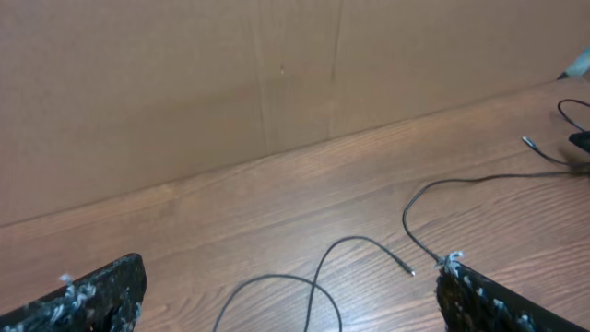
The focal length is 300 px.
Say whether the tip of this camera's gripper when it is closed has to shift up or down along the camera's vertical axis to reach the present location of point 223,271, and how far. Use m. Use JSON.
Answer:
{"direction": "down", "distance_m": 0.161}

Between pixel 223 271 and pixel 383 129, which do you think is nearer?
pixel 223 271

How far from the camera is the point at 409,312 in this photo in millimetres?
508

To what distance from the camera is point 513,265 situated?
0.546 metres

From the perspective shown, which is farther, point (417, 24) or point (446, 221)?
point (446, 221)

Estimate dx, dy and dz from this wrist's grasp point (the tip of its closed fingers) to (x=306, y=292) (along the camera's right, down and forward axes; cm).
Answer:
(2.0, 19.0, 43.5)

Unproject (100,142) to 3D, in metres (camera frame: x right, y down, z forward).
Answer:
(-0.347, -0.043, 0.528)

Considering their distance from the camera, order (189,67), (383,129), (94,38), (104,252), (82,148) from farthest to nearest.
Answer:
1. (383,129)
2. (104,252)
3. (82,148)
4. (189,67)
5. (94,38)

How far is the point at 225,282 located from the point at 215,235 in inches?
3.76

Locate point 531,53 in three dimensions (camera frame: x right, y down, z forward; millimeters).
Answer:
(552, -264, 694)

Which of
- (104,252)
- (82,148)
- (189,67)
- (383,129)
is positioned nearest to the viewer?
(189,67)

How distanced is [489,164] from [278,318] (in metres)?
0.559

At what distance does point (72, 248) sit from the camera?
588mm

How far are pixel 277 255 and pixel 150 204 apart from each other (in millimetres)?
297

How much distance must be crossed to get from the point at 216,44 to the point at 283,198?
0.328 metres

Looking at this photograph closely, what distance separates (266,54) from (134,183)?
15.81 inches

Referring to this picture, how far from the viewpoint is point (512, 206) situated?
0.612 meters

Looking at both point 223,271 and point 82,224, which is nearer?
point 223,271

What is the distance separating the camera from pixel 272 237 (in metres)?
0.590

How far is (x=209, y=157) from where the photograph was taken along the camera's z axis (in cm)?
64.7

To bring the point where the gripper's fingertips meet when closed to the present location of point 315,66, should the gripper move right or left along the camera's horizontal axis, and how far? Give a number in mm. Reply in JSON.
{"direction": "right", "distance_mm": 36}

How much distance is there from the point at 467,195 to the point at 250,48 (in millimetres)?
524

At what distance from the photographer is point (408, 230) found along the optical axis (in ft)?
1.937

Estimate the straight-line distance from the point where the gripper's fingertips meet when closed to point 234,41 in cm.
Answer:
43.3

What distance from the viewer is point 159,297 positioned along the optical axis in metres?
0.533

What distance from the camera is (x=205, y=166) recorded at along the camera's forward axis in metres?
0.665

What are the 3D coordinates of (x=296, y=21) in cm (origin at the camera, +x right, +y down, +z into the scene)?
(0.1, -22.2, 45.8)
